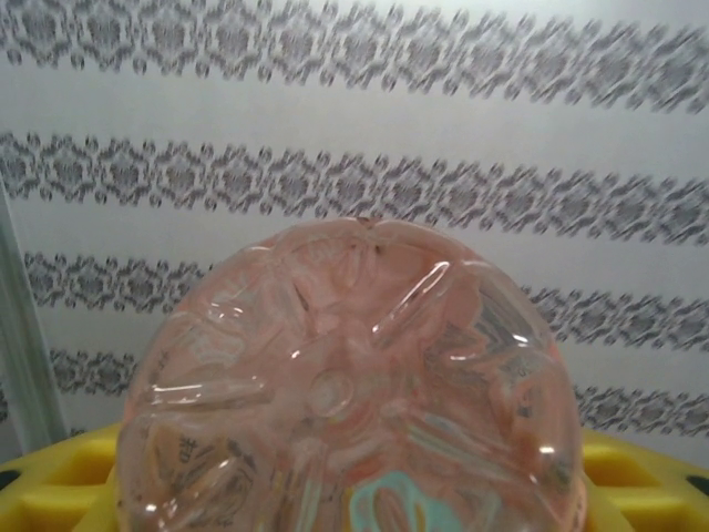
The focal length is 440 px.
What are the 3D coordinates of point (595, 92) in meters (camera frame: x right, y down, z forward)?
(0.239, -0.170, 0.414)

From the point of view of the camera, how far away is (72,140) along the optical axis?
445 millimetres

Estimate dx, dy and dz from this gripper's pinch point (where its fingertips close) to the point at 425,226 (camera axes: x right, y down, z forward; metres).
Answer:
(0.084, -0.080, 0.374)

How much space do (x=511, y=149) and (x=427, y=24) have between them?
0.474 feet

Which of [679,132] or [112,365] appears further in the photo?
[112,365]

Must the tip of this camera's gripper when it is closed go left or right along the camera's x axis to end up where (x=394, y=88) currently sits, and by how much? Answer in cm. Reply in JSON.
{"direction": "right", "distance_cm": 4.5}

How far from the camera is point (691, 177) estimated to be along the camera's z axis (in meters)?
0.443

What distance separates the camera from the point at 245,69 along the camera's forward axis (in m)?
0.414

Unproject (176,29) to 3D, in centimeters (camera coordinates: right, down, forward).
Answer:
(-15.8, -22.3, 40.1)

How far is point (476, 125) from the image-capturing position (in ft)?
1.412

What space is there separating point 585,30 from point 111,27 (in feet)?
1.435

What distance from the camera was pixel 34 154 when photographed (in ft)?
1.483

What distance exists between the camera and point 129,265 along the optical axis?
502 mm

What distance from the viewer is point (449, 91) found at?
0.418 m

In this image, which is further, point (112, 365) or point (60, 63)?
point (112, 365)

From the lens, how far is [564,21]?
391mm

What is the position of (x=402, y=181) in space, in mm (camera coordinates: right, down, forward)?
(58, -92, 455)

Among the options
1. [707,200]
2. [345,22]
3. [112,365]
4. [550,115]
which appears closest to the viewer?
[345,22]

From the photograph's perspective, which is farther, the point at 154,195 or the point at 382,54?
the point at 154,195

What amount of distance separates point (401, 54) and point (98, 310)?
1.482ft

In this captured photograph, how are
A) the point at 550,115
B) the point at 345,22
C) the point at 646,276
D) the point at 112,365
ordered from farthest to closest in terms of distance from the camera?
the point at 112,365 → the point at 646,276 → the point at 550,115 → the point at 345,22

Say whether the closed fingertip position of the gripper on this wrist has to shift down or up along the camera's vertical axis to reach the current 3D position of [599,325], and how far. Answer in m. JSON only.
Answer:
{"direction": "down", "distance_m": 0.032}

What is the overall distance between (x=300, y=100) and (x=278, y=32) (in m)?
0.062

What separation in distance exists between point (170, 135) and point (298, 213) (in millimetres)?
151

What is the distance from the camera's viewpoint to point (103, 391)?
1.898 feet

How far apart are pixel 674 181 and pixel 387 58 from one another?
1.055 feet

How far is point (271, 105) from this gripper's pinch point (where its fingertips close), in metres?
0.394
